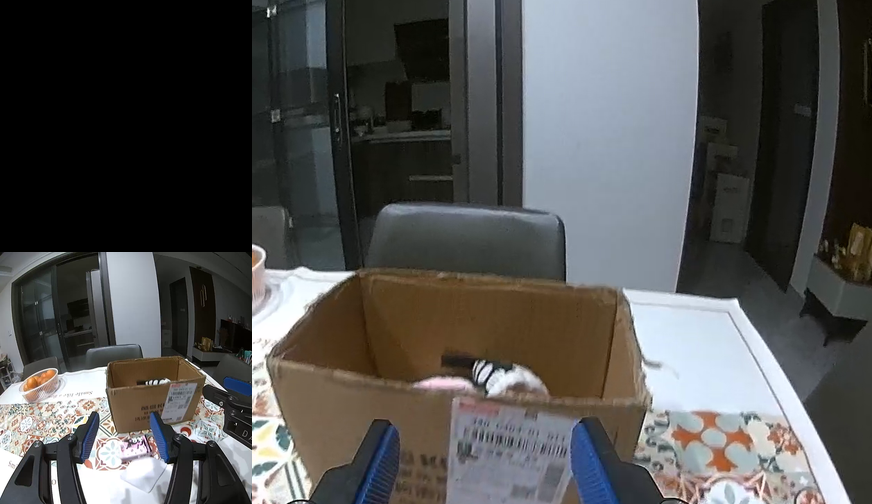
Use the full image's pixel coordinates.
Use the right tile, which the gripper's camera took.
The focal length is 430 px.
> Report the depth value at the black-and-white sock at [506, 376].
0.28 metres.
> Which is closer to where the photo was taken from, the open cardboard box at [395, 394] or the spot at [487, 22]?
The open cardboard box at [395, 394].
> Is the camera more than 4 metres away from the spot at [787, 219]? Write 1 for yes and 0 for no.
0
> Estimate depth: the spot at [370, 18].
3.10 metres.
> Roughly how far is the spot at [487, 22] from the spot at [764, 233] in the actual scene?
2.62 metres.
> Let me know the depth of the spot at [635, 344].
0.26 metres.
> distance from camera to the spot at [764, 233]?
3.14 metres.
